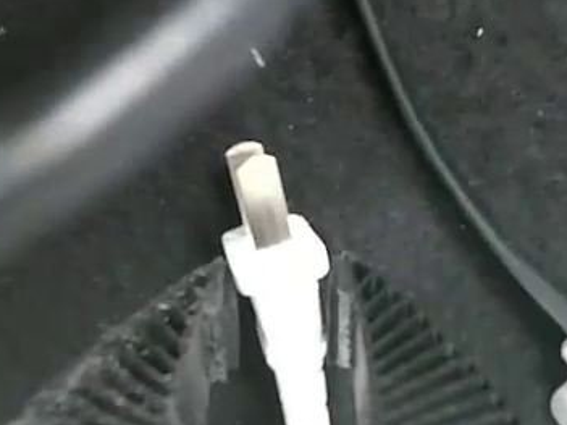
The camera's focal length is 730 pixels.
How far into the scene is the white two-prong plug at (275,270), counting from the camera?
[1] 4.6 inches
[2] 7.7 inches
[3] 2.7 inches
1
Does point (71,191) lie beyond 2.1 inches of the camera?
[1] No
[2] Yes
2
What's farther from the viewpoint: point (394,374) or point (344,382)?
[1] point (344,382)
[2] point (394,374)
1
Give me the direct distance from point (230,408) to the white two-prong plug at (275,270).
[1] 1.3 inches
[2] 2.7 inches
1
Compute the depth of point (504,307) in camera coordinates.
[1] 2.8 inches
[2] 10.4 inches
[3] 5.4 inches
3
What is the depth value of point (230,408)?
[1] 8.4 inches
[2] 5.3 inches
2
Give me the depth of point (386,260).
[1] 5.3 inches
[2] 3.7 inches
1
